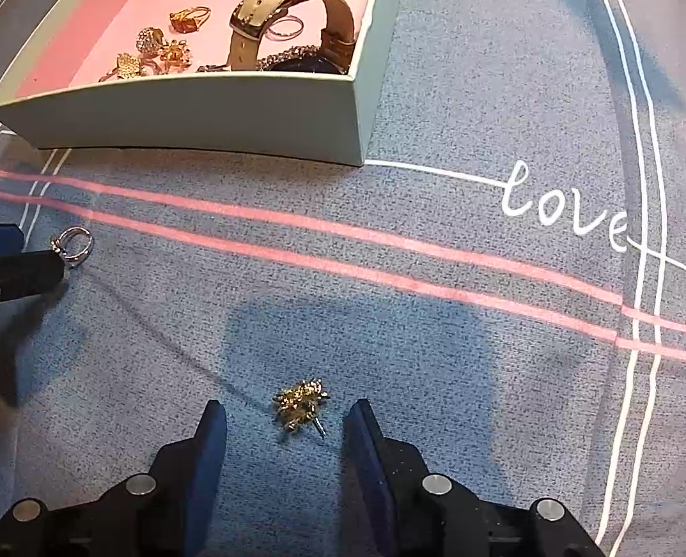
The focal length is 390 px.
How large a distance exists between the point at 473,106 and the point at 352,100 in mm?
70

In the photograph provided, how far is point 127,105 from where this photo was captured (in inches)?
5.09

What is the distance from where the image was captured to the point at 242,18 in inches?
4.39

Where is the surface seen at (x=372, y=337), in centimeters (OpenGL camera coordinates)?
(1.0, -2.0, -13.1)

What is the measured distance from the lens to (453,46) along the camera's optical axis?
163 millimetres

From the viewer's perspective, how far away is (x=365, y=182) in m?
0.15

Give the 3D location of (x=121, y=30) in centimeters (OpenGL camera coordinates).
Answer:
(-13.9, 17.3, -19.5)

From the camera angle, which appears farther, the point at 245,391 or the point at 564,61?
the point at 564,61

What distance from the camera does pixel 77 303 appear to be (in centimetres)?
14.3

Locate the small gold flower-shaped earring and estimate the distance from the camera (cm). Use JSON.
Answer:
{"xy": [301, 401], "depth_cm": 12.5}

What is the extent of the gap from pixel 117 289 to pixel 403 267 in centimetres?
11.5

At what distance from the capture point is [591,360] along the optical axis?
127 mm

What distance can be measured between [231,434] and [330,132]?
11.0cm

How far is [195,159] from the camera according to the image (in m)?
0.16

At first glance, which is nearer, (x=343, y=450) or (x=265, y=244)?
(x=343, y=450)

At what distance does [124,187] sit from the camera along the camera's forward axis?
6.25 inches

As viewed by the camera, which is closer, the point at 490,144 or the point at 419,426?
the point at 419,426

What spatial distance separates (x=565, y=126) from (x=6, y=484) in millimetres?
310
